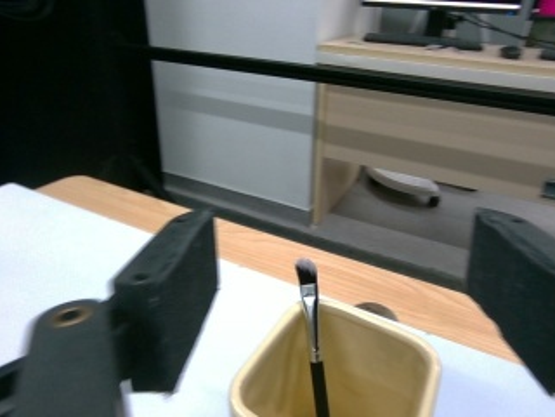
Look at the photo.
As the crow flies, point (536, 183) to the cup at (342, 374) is 121.8 cm.
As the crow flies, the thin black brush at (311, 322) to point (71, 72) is 151.1 cm.
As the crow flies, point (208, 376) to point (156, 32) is 164.0 cm.
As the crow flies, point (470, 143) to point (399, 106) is 26.4 cm.
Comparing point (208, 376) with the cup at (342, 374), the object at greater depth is point (208, 376).
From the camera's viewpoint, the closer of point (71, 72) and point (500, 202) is point (71, 72).
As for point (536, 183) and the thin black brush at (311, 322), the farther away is point (536, 183).
